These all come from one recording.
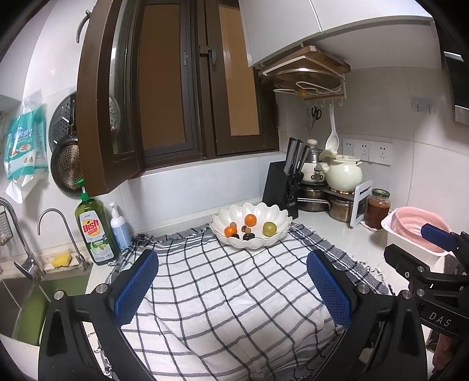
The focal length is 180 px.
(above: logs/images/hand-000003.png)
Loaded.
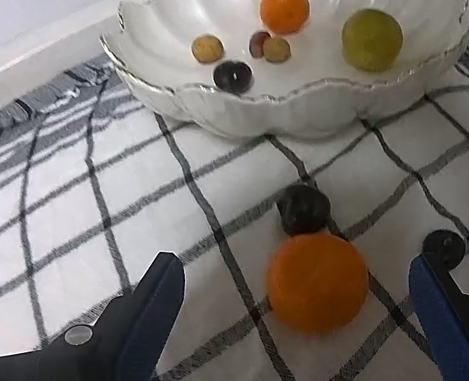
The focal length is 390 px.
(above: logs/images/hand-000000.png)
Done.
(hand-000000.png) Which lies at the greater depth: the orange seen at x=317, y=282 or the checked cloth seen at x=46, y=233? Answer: checked cloth
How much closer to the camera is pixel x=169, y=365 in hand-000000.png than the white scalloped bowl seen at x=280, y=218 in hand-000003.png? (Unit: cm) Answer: 48.1
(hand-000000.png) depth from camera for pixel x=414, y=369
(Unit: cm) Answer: 14.6
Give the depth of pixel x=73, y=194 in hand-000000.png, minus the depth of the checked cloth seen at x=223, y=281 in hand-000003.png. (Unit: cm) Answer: -16.5
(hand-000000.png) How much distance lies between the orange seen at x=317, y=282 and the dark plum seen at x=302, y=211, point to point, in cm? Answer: 5.2
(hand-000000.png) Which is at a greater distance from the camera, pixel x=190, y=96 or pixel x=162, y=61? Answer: pixel x=162, y=61
